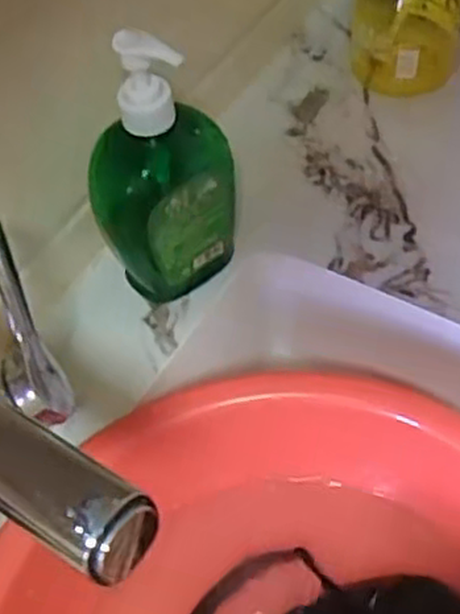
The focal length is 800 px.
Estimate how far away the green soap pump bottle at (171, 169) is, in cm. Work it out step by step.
Endpoints: (157, 38), (157, 307)
Actual size ≈ 16.2 cm
Size in pixels = 307 − 38 = 269 px
Distance = focal length × actual size / size in pixels = 800 × 16.2 / 269 = 48.2 cm
